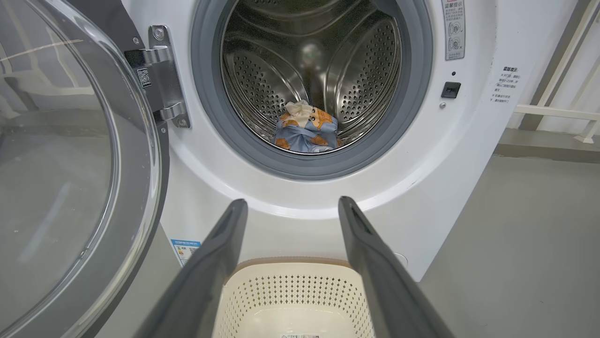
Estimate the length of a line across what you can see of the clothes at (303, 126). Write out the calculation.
Actual size ≈ 12.6 cm
Edges: (277, 121), (336, 134)
Size in pixels = sqrt((336 - 277)^2 + (134 - 121)^2) = 60 px
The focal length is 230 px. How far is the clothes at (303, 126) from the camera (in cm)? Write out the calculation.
Distance from the camera = focal length * actual size / size in pixels = 230 * 12.6 / 60 = 48.3 cm
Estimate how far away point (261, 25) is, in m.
0.540
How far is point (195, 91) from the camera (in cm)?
31.4
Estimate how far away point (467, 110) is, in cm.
30.7
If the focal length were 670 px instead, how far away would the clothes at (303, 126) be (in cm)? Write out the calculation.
Distance from the camera = focal length * actual size / size in pixels = 670 * 12.6 / 60 = 140.7 cm
